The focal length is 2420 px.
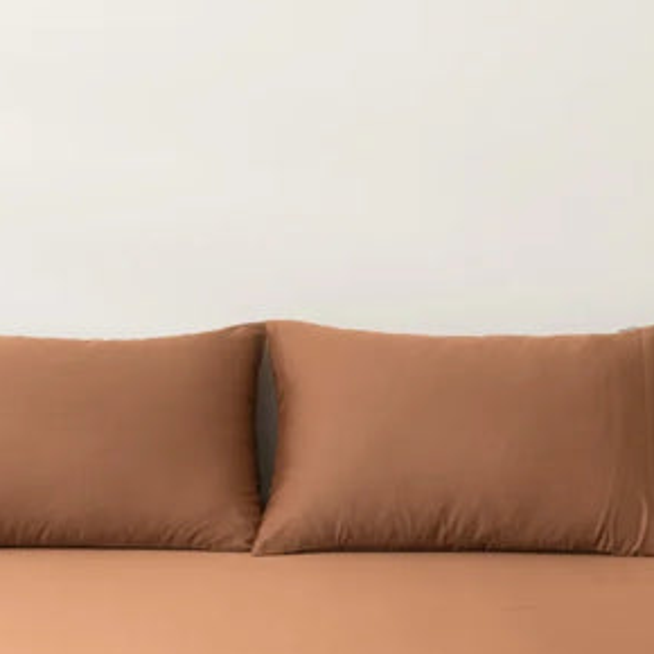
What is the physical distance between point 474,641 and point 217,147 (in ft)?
3.92

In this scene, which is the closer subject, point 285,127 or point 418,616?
point 418,616

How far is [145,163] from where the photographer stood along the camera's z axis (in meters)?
4.15

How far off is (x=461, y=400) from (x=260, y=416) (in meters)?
0.42

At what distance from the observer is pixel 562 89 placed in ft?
13.6

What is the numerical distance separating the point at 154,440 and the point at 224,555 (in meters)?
0.22

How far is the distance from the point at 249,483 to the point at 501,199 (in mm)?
663

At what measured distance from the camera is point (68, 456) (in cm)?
388

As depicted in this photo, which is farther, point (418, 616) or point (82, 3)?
point (82, 3)

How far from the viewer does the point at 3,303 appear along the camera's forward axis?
4.16m

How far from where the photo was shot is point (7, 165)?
4155 mm

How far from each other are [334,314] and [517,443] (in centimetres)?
46

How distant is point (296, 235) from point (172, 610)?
3.01 ft

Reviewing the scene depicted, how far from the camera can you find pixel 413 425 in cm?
390

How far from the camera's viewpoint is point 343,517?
12.7 ft

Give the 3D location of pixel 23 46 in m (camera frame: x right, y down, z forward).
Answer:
(-0.51, -0.48, 4.14)

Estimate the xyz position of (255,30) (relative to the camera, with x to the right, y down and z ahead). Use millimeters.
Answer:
(-120, -503, 4135)

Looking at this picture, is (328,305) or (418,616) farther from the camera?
(328,305)

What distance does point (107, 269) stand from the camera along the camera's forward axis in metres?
4.17

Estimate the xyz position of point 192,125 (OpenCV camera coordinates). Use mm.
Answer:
(-229, -344, 4149)

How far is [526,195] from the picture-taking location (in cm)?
416
